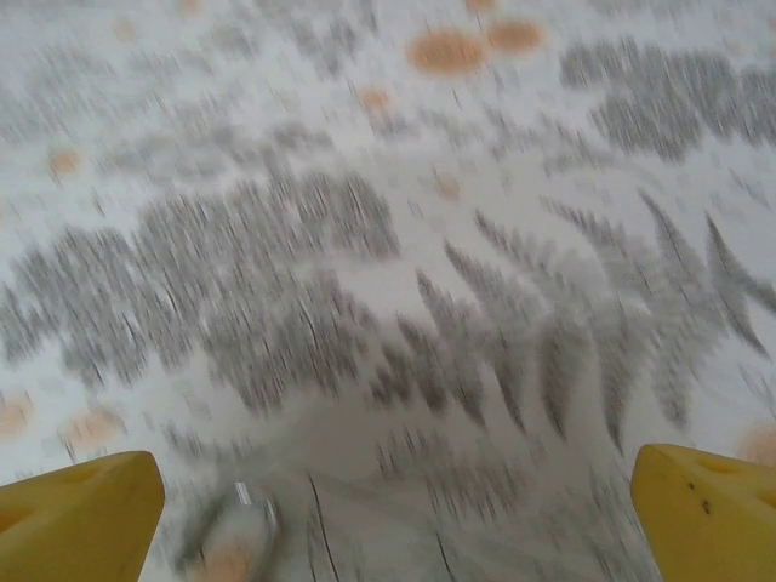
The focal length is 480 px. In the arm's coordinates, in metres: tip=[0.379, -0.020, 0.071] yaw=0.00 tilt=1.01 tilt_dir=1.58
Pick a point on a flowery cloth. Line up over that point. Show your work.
Flowery cloth: at (408, 260)
Spot straight below the gripper: (399, 512)
Gap right in the picture ~ 0.005 m
Gap up in the picture ~ 0.091 m
Picture right, in the arm's axes = (cos(yaw), sin(yaw)) = (cos(0.00), sin(0.00)) = (1.000, 0.000)
Picture up, in the arm's axes = (-sin(yaw), cos(yaw)) = (0.000, 1.000)
Move = gap right * picture right + gap up * picture up = 0.005 * (1.000, 0.000) + 0.091 * (0.000, 1.000) = (0.005, 0.091) m
New position = tip + move = (0.379, -0.020) + (0.005, 0.091) = (0.384, 0.071) m
Length of the move = sqrt(0.005**2 + 0.091**2) = 0.091 m
Lined up before the move (within 0.02 m)? 0.091 >= 0.02, so no
